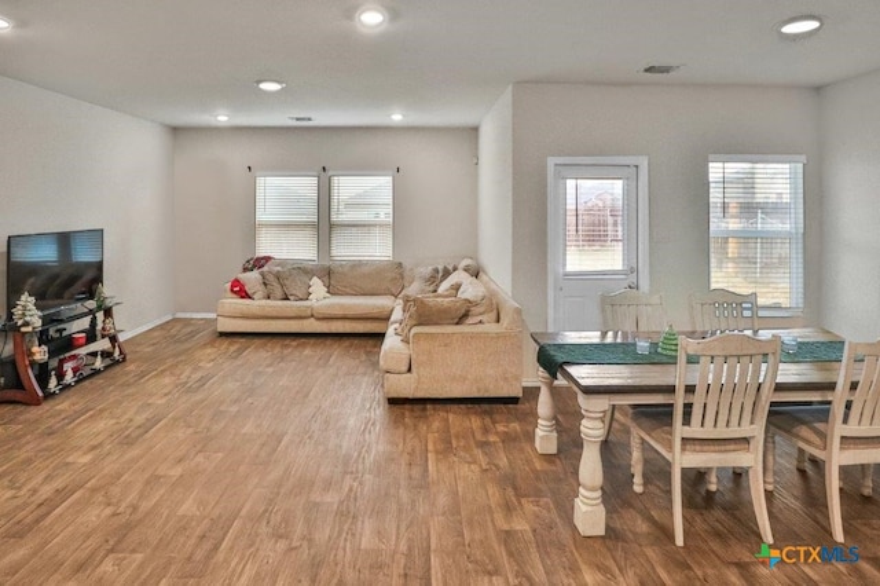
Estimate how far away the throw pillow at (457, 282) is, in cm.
720.3
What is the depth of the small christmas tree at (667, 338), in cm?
348.2
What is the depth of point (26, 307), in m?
5.105
